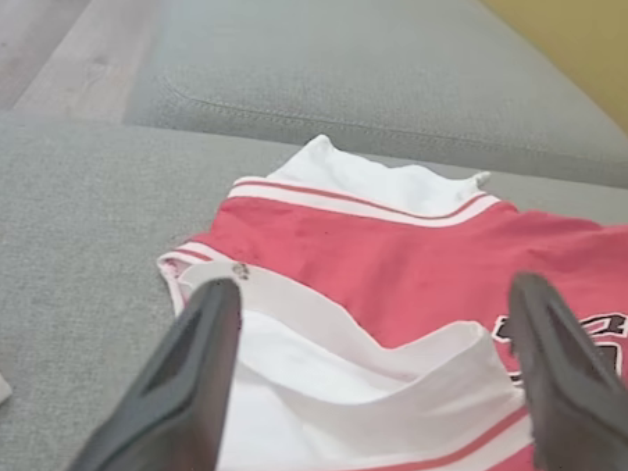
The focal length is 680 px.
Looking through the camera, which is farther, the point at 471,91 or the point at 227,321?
the point at 471,91

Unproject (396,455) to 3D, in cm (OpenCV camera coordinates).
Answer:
(2.9, 7.7, 23.4)

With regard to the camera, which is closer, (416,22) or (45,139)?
(45,139)

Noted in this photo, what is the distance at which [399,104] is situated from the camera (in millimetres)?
681

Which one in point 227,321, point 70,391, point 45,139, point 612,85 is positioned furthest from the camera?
point 612,85

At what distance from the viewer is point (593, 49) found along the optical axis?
0.94 m

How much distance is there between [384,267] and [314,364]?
0.09 m

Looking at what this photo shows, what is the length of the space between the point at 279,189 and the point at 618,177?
0.50 metres

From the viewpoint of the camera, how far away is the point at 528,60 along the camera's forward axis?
0.89m

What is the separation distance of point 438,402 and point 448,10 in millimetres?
911

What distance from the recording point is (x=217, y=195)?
15.75 inches

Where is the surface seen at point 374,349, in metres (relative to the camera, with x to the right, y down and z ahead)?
(0.024, 0.044, 0.263)

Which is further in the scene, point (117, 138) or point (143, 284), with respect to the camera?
point (117, 138)

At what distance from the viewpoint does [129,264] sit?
32.6cm

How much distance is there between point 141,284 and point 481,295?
0.537 feet

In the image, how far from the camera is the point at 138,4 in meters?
1.99

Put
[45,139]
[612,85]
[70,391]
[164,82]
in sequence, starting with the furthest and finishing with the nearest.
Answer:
[612,85] → [164,82] → [45,139] → [70,391]

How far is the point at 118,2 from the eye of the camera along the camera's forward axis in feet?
6.48

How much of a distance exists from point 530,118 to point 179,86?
14.30 inches

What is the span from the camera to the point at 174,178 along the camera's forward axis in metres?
0.41

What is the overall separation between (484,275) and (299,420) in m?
0.15

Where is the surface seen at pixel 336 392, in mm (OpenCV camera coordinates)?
(9, 58, 250)

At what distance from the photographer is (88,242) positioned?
33.5 centimetres
